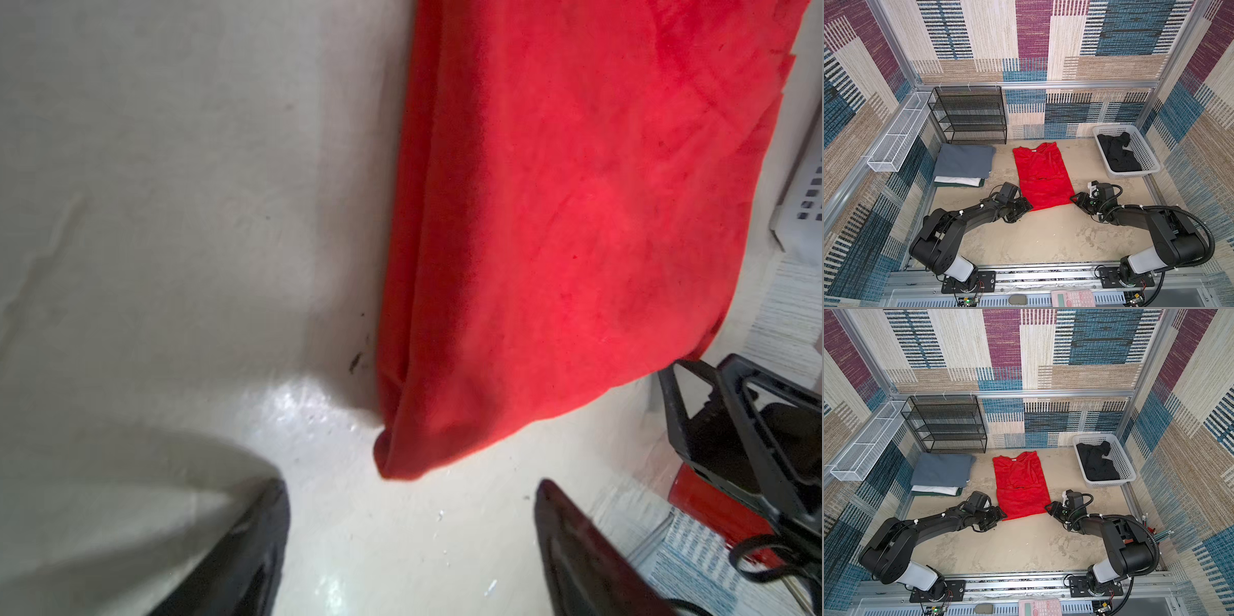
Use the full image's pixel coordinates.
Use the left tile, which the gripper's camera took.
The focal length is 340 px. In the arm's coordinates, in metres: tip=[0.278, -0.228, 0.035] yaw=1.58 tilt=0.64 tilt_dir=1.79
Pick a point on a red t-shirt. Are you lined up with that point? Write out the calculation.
Red t-shirt: at (578, 213)
Where the gripper would land if it went straight down: (368, 447)
Offset right in the image ≈ 0.065 m
Offset up in the image ≈ 0.066 m
Image right, in the arm's axes = (cos(yaw), sin(yaw)) = (cos(1.58), sin(1.58)) = (-0.009, 1.000)
Image up, in the arm's axes = (-sin(yaw), cos(yaw)) = (-1.000, -0.009)
Move = offset right * image right + offset up * image up = 0.065 * (-0.009, 1.000) + 0.066 * (-1.000, -0.009) = (-0.067, 0.064) m
Target = tip + move = (0.278, -0.228) + (-0.067, 0.064) = (0.211, -0.164) m
Distance to move = sqrt((-0.067)^2 + 0.064^2) = 0.093 m
Lined up (within 0.02 m)? 0.093 >= 0.02, so no
